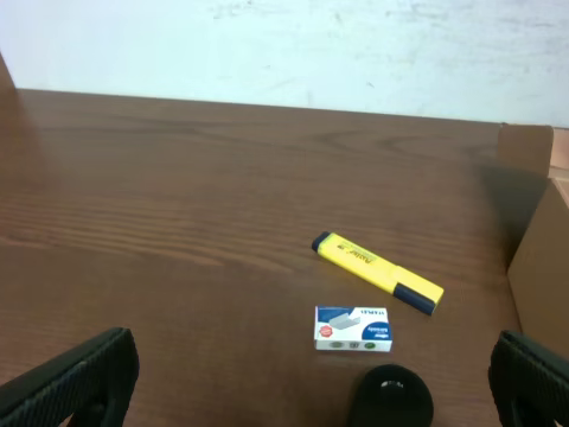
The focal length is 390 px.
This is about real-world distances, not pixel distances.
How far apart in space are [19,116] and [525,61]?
2.398 feet

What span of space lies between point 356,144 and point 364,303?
269 mm

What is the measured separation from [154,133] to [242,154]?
0.449 feet

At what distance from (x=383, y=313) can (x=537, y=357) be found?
0.21 m

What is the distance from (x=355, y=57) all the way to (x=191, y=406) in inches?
19.38

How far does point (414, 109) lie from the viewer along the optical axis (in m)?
0.58

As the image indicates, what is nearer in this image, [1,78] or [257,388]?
[257,388]

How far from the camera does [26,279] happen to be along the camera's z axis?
330 millimetres

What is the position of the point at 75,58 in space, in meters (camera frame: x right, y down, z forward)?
(-0.328, -0.244, 0.626)

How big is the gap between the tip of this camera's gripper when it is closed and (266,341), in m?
0.19

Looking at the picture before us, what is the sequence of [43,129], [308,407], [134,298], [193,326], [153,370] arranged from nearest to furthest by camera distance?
1. [308,407]
2. [153,370]
3. [193,326]
4. [134,298]
5. [43,129]

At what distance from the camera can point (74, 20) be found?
0.59m

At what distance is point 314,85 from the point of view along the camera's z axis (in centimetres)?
58.8

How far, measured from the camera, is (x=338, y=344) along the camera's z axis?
10.31 inches

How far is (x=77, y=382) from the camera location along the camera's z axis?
76mm

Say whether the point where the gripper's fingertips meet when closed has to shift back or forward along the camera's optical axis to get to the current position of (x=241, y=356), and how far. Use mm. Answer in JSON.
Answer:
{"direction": "forward", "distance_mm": 174}

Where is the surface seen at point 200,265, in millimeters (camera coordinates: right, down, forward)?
(-72, 45, 340)

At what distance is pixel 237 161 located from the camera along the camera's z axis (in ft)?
1.57

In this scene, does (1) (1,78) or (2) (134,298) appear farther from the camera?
(1) (1,78)

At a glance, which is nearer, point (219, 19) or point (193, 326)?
point (193, 326)

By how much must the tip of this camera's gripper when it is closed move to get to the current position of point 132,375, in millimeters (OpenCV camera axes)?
(-43, 6, 3)

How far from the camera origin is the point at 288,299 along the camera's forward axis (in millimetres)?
308

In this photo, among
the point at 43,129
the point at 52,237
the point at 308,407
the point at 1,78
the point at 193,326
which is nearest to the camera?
the point at 308,407

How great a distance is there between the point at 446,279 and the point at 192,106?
1.525 feet

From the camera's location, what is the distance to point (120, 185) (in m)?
0.44

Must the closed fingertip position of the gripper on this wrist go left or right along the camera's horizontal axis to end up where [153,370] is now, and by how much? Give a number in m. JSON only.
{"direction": "left", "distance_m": 0.093}

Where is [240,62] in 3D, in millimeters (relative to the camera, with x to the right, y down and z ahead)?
(-66, -228, 586)
